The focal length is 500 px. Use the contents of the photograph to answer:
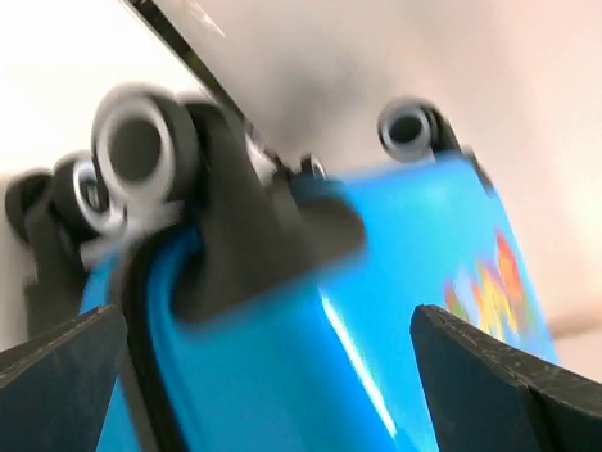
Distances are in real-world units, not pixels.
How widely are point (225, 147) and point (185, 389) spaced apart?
98mm

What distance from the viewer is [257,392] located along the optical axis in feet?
0.593

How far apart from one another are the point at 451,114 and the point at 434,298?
1.208 ft

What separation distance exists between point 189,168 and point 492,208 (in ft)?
1.034

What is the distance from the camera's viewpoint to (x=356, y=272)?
0.202 m

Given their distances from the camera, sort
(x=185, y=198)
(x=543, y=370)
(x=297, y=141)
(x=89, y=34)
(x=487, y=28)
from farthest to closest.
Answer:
(x=297, y=141) > (x=487, y=28) > (x=89, y=34) > (x=185, y=198) > (x=543, y=370)

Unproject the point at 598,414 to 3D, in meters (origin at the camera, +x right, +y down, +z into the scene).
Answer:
(0.040, 0.025, 0.067)

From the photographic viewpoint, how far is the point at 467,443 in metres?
0.103

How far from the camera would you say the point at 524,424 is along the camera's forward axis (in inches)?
3.11

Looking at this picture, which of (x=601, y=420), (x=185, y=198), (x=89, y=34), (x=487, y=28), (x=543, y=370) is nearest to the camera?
(x=601, y=420)

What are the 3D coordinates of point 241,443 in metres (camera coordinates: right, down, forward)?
(-0.022, 0.083, 0.185)

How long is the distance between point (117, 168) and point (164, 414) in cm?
10.1

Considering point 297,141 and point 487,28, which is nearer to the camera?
point 487,28

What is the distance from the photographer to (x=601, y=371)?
846mm

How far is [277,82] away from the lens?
552 mm

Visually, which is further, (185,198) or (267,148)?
(267,148)

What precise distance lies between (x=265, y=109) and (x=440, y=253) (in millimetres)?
348

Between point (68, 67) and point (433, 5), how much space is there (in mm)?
324

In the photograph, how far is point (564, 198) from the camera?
0.668 metres

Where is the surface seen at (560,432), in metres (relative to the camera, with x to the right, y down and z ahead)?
(0.036, 0.029, 0.069)

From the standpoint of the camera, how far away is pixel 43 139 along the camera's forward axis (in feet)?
1.082

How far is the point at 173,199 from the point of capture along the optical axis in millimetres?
196

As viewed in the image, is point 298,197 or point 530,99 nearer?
point 298,197
